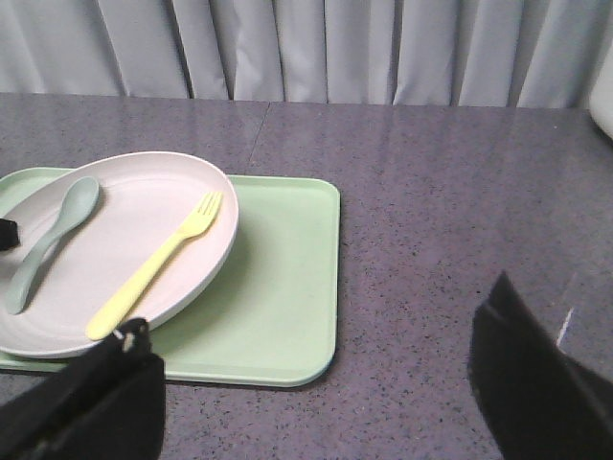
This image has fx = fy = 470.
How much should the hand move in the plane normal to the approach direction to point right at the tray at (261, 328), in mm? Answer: 38 to the left, then 139 down
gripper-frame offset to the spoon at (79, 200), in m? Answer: 0.234 to the left, then 0.082 down, then 0.362 forward
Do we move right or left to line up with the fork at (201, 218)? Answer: left
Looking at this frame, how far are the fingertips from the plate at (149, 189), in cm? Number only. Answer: 43.5
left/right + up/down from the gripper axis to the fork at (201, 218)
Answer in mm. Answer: 107 to the left, then 93 down
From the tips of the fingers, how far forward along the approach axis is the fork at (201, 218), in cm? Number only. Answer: 34.1
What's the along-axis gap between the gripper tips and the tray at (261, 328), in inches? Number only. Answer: 8.6
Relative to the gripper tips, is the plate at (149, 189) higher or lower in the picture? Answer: higher
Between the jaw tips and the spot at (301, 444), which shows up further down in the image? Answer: the spot at (301, 444)
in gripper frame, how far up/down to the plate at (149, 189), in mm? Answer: 79 down
